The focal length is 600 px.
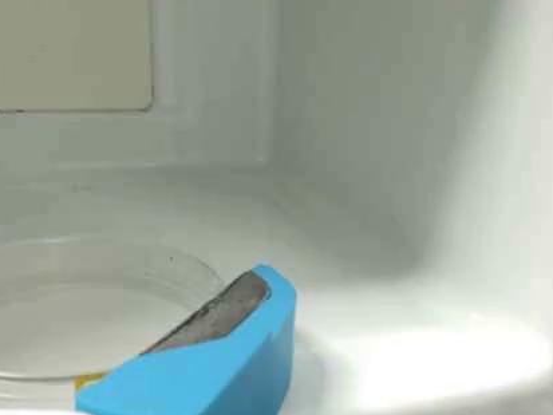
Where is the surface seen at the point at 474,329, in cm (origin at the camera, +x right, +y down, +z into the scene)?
(6.5, 4.0, 20.1)

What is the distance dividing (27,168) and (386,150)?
22.4 centimetres

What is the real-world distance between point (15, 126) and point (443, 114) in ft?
0.845

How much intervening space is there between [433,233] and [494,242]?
35 mm

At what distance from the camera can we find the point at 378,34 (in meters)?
0.277

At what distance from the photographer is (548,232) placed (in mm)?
187

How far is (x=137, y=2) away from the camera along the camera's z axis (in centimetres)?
36.4

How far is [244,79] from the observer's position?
1.306 feet

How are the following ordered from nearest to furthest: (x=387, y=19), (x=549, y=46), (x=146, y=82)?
(x=549, y=46) → (x=387, y=19) → (x=146, y=82)

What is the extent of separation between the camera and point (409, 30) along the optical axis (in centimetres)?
25.4

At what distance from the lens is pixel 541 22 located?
0.186 m

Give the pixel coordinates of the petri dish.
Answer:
[39,325]

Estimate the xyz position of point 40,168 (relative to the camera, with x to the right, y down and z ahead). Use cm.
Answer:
(-14.7, -2.5, 37.2)

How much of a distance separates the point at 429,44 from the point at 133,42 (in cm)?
20.0

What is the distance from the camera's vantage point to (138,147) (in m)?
0.391

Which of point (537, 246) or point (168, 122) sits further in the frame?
point (168, 122)

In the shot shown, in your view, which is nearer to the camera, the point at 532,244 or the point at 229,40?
the point at 532,244

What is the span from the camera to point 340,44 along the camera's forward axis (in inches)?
12.33
